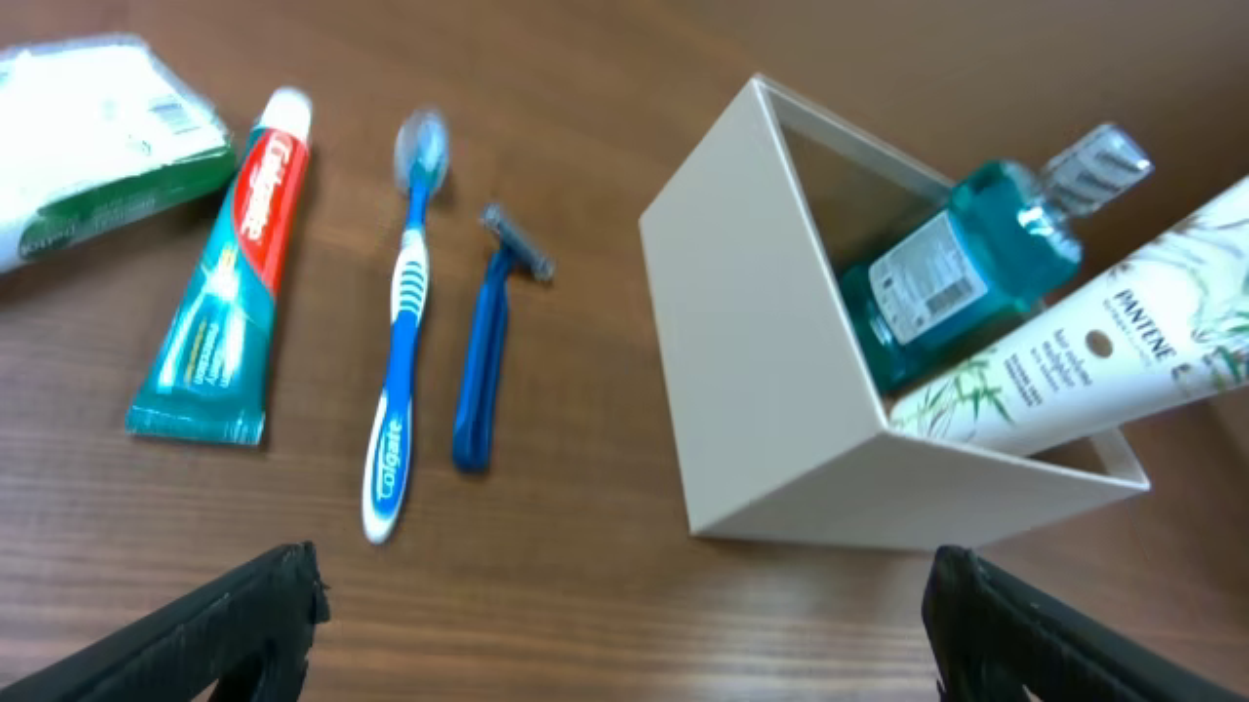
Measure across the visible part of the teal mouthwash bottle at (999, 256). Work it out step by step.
True size ≈ 7.3 cm
Endpoints: (951, 194), (1035, 302)
Apparent size = √((1035 - 951)² + (302 - 194)²) = 137 px
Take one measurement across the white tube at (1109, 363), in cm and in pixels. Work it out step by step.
True size ≈ 5.6 cm
Endpoints: (1068, 298), (1142, 415)
Apparent size = √((1142 - 1068)² + (415 - 298)²) = 138 px
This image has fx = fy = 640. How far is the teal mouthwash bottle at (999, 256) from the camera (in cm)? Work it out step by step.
Depth = focal length · true size / apparent size = 640 · 7.3 / 137 = 34.1 cm
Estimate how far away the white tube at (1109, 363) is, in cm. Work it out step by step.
Depth = focal length · true size / apparent size = 640 · 5.6 / 138 = 26.0 cm
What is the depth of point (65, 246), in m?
0.190
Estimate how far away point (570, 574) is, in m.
0.228
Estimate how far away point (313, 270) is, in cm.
23.7
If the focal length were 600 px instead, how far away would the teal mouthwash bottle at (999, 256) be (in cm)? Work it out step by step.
Depth = focal length · true size / apparent size = 600 · 7.3 / 137 = 32.0 cm
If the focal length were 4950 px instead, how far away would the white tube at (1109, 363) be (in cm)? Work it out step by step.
Depth = focal length · true size / apparent size = 4950 · 5.6 / 138 = 200.9 cm
